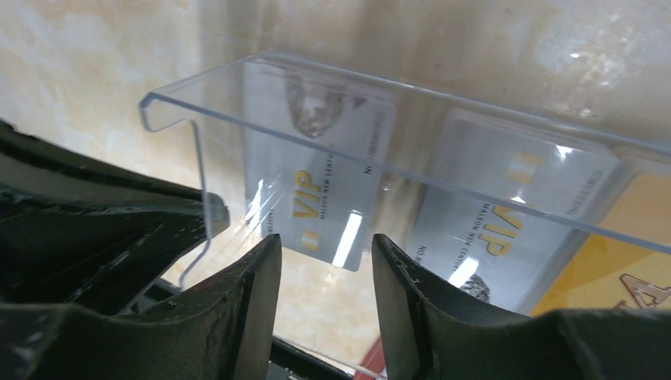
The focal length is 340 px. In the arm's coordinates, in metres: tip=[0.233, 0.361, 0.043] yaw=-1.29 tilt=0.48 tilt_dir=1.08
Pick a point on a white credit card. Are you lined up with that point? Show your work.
White credit card: at (311, 188)
Going straight down, the gripper lands at: (340, 216)
Gap right in the picture: about -0.014 m
Gap up in the picture: about 0.013 m
Picture right, in the arm's axes = (cos(yaw), sin(yaw)) = (cos(-1.29), sin(-1.29)) = (0.277, -0.961)
Picture up, in the arm's axes = (-sin(yaw), cos(yaw)) = (0.961, 0.277)
Move = gap right * picture right + gap up * picture up = -0.014 * (0.277, -0.961) + 0.013 * (0.961, 0.277) = (0.009, 0.017) m
Goal = tip + move = (0.233, 0.361) + (0.009, 0.017) = (0.242, 0.378) m
Length of the move = sqrt(0.009^2 + 0.017^2) = 0.019 m
Lined up (within 0.02 m)? 0.019 < 0.02, so yes
